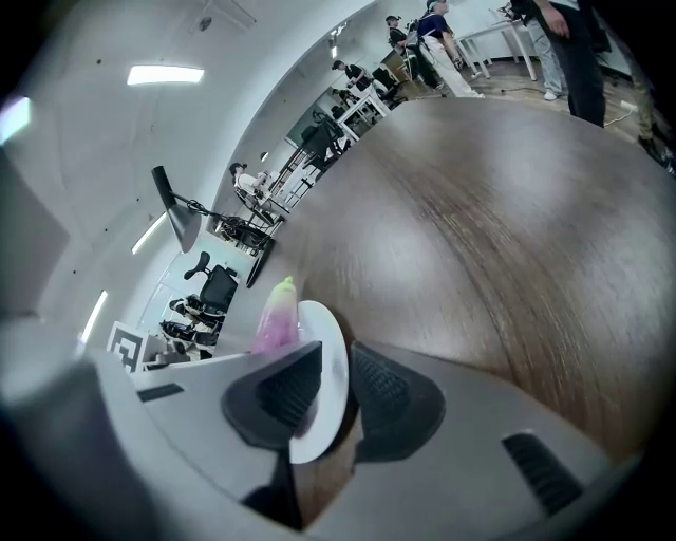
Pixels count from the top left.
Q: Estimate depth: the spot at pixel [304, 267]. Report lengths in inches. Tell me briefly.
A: 9.9 inches, roughly.
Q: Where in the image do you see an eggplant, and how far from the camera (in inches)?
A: [278, 314], 6.1 inches
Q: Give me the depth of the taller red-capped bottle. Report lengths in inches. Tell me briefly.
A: I don't see the taller red-capped bottle anywhere in the frame.
